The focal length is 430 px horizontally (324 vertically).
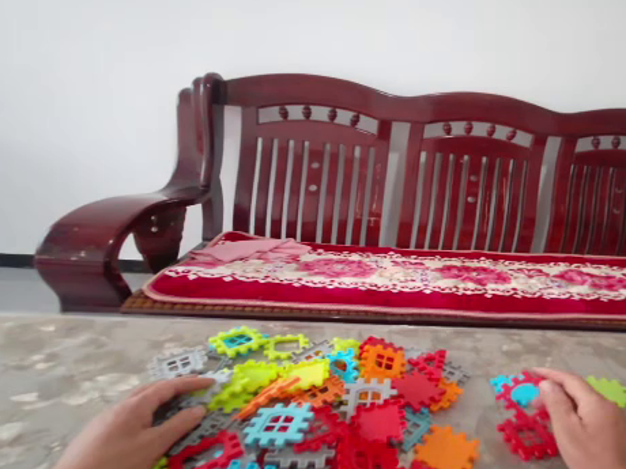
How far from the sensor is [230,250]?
4.120ft

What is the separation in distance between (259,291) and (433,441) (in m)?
0.620

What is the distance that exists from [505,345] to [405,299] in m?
0.365

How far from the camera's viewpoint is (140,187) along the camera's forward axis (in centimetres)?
191.8

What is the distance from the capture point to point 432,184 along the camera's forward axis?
1302 millimetres

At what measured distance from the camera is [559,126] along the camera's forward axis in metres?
1.206

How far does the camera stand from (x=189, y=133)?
1.315 m

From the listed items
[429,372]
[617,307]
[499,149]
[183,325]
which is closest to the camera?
[429,372]

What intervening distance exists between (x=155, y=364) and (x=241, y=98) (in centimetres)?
106.8

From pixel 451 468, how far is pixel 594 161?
130.4cm

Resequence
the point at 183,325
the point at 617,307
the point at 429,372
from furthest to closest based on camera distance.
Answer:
the point at 617,307
the point at 183,325
the point at 429,372

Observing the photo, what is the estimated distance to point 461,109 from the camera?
123.4 cm

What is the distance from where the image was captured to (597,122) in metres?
1.207

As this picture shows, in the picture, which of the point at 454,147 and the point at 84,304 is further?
the point at 454,147

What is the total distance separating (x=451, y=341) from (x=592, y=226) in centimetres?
103.8

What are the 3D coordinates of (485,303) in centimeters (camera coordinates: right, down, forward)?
(37.1, 20.1, 87.0)

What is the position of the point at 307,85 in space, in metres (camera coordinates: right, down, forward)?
(-0.004, -0.574, 1.276)

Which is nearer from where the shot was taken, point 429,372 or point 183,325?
point 429,372

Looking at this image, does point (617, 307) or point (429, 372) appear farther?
point (617, 307)

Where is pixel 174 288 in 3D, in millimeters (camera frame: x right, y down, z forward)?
(-266, 146, 976)

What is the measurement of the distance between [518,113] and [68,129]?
162.6 cm

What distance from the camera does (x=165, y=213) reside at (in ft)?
3.865

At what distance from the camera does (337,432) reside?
390 mm
